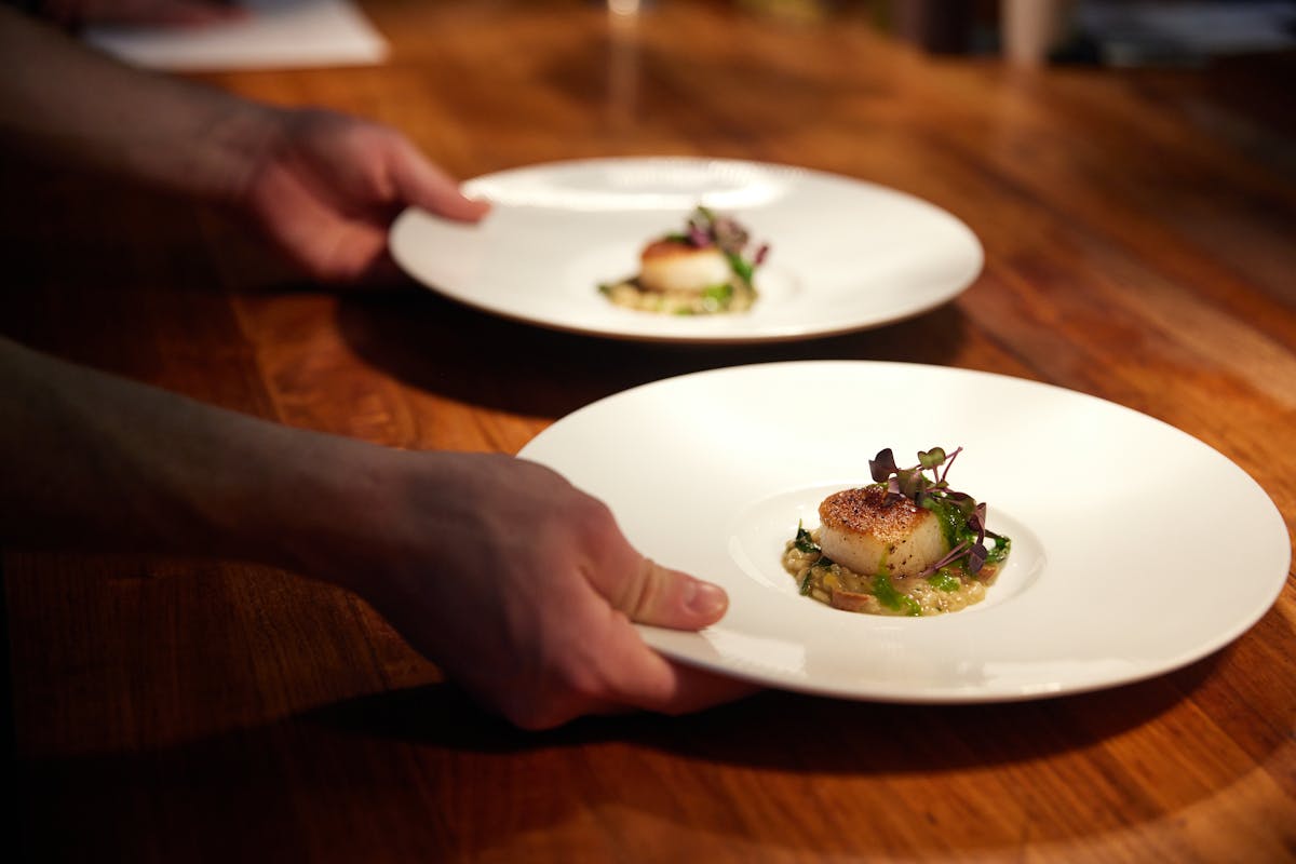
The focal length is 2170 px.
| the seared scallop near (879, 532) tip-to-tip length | 4.8 cm. |
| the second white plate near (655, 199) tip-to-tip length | 30.0 cm. |
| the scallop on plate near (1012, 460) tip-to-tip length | 28.5 cm. |
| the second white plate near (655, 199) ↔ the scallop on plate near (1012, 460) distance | 38.5 cm. |
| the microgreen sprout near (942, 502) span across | 4.7 cm. |
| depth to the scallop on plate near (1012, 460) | 85.5 cm. |
